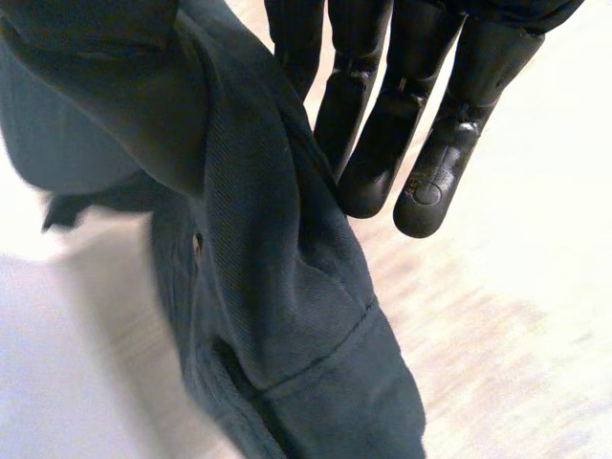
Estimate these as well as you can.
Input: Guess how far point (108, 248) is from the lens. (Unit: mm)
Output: Estimated at 617 mm.
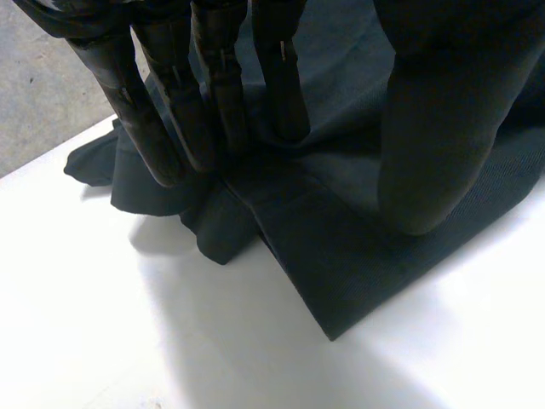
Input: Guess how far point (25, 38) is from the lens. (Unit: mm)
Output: Estimated at 494 mm.
